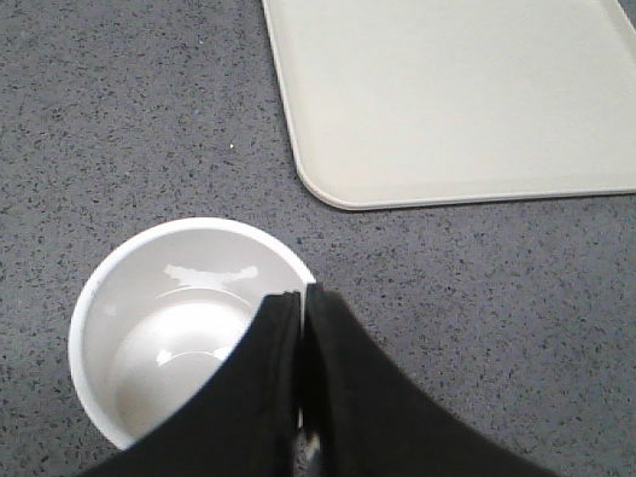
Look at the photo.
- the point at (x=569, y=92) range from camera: 44.3 centimeters
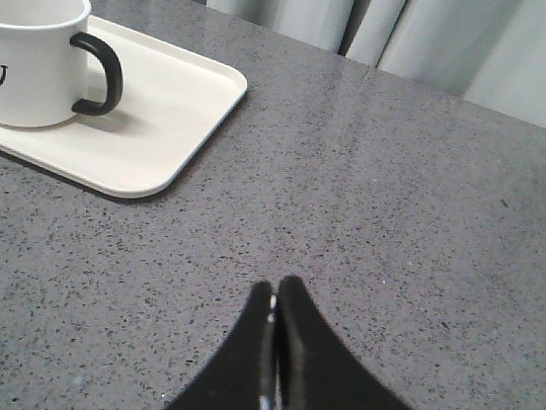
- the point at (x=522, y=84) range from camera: 57.5 centimeters
